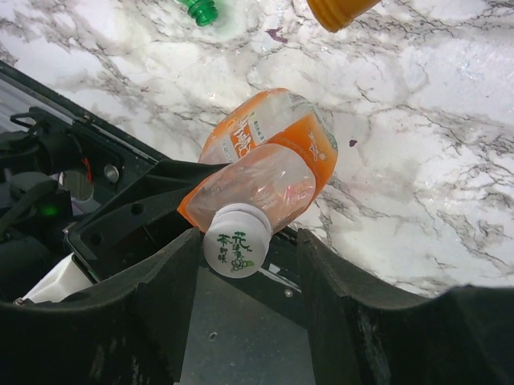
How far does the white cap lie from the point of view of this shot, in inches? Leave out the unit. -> 5.5
